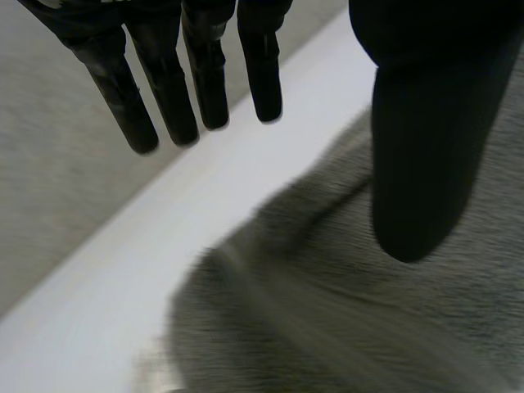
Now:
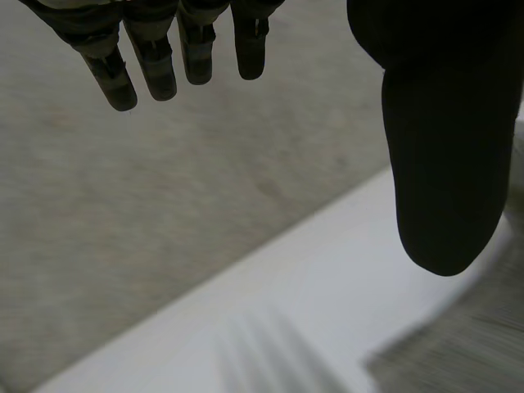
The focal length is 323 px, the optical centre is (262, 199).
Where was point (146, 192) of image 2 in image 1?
[24, 103]
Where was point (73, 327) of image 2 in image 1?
out of view
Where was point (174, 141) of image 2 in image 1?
[43, 30]
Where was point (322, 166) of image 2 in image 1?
[234, 50]
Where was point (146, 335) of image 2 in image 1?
[78, 266]
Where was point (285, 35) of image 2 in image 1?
out of view
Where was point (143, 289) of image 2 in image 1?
[59, 221]
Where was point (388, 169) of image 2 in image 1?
[302, 47]
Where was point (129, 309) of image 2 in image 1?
[48, 246]
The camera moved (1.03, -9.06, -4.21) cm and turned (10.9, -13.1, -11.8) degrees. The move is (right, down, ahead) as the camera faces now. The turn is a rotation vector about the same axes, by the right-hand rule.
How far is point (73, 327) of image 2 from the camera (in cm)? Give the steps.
In image 1: out of view, so can't triangulate
Estimated depth ≈ 59.1 cm
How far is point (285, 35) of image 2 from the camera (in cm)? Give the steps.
In image 1: out of view, so can't triangulate
Estimated depth ≈ 66.8 cm
